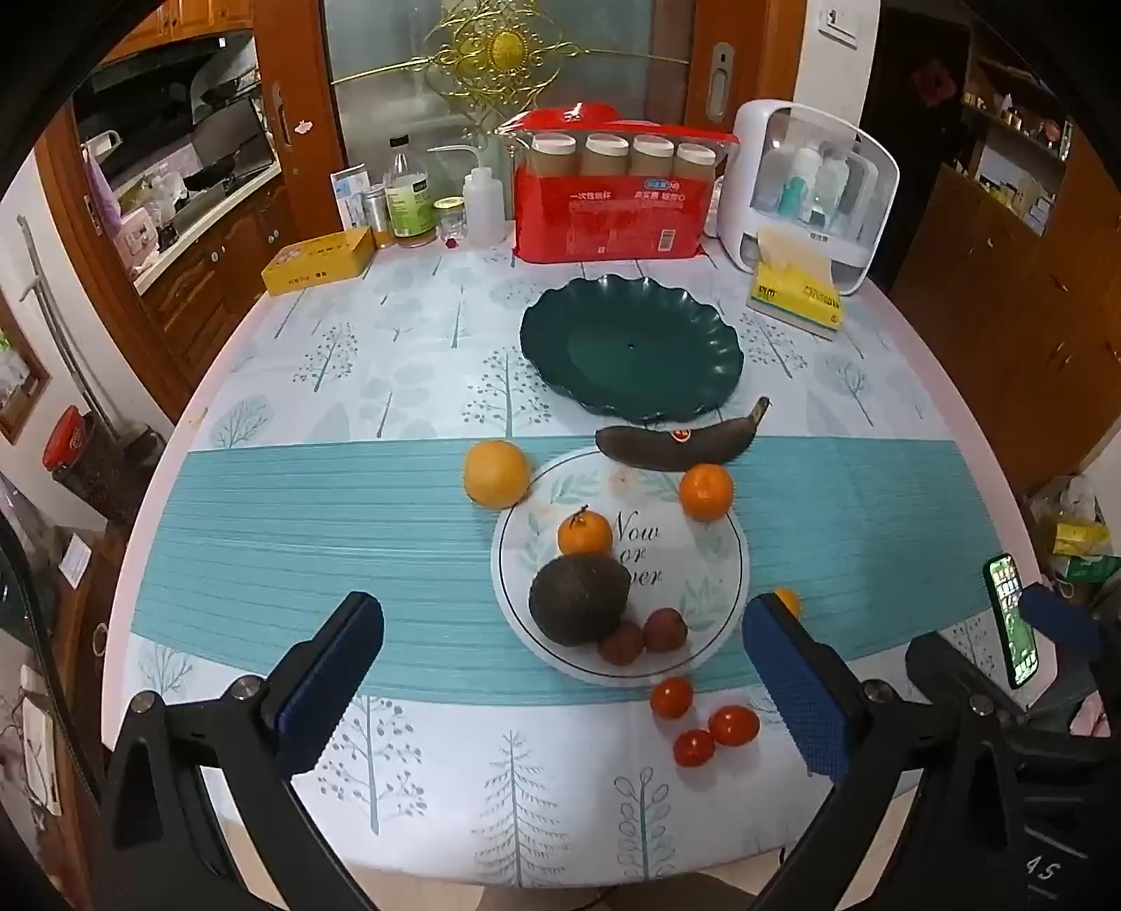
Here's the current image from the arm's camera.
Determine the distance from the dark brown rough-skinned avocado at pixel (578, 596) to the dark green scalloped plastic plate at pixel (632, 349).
A straight line from the dark brown rough-skinned avocado at pixel (578, 596) to the dark green scalloped plastic plate at pixel (632, 349) would be 294 mm long.

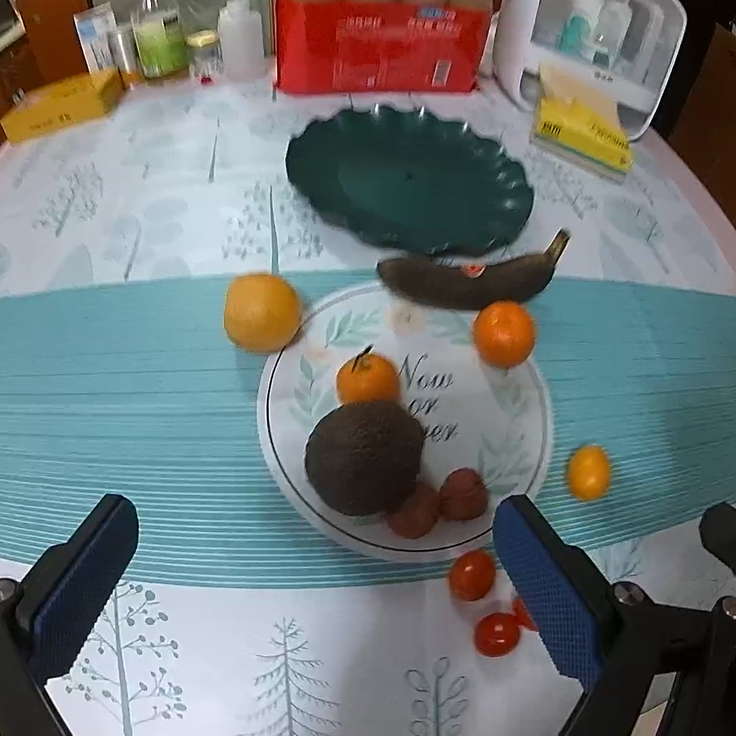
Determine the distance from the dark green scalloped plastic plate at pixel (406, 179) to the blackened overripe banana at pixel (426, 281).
A straight line from the dark green scalloped plastic plate at pixel (406, 179) to the blackened overripe banana at pixel (426, 281) would be 155 mm long.

